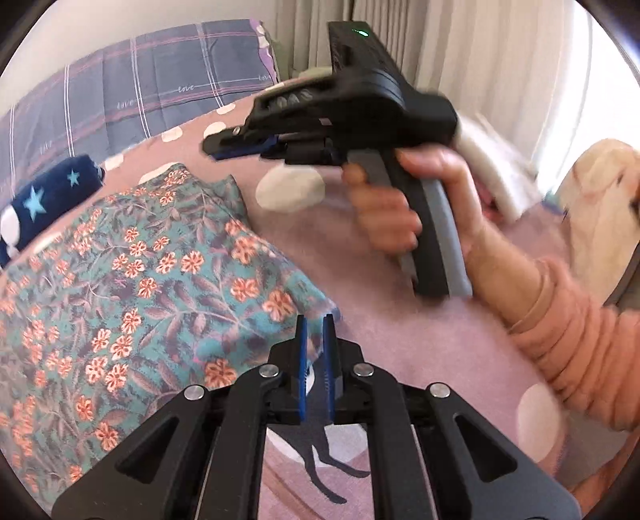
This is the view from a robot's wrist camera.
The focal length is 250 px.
Depth estimate for the blue plaid quilt at pixel column 140, row 92, please.
Options: 477.9 centimeters | 56.1 centimeters | 234.0 centimeters | 114.6 centimeters
-> 56.1 centimeters
Does the pink bedspread at pixel column 359, row 259 or pixel column 486, row 197 sit farther from the camera?
Options: the pink bedspread at pixel column 359, row 259 | pixel column 486, row 197
-> pixel column 486, row 197
Let me know how far beyond pixel column 170, row 386 pixel column 185, row 92 sits along the viewing direction.
Options: 56.2 centimeters | 100.8 centimeters | 31.4 centimeters
-> 56.2 centimeters
What's the camera depth reading for pixel column 334, row 252?
Options: 39.3 centimeters | 19.1 centimeters
-> 19.1 centimeters
between pixel column 304, row 429 and pixel column 516, row 153 which is further from camera
Options: pixel column 516, row 153 | pixel column 304, row 429
-> pixel column 516, row 153
